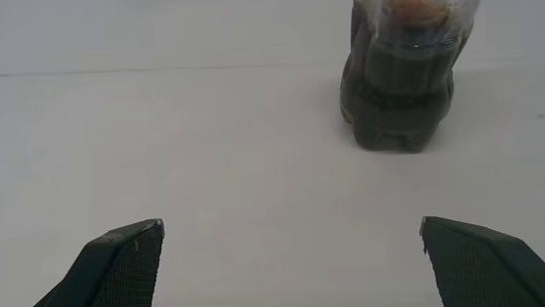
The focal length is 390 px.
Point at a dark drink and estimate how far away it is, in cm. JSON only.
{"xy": [397, 93], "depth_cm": 20.0}
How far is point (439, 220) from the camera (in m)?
0.098
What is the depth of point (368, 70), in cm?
20.2
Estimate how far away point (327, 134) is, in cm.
25.1
